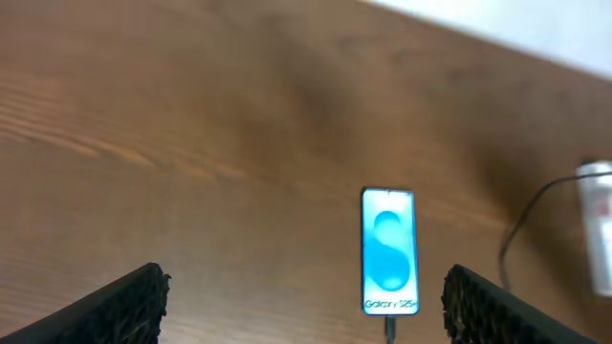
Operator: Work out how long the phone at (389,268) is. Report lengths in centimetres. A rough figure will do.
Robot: Around 16 cm, longest side.
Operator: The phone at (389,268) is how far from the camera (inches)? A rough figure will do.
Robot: Approximately 16 in.
